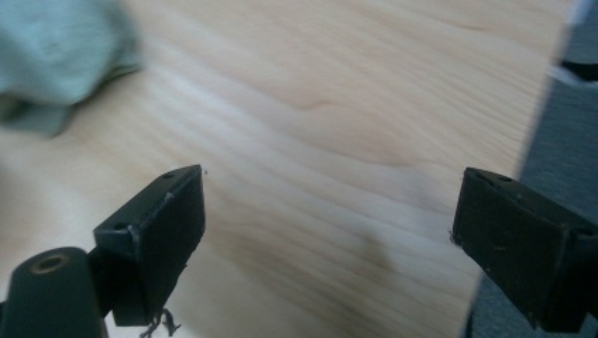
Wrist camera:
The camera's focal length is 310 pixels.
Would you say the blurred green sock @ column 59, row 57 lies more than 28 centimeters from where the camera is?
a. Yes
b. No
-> b.
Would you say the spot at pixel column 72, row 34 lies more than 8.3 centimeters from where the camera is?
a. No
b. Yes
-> b.
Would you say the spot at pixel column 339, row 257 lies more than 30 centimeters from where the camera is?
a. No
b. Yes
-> a.
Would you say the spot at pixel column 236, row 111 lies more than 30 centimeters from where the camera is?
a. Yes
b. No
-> b.
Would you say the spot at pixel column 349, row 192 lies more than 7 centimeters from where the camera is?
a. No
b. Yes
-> b.
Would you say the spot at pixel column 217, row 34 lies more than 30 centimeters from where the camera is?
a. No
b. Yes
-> a.
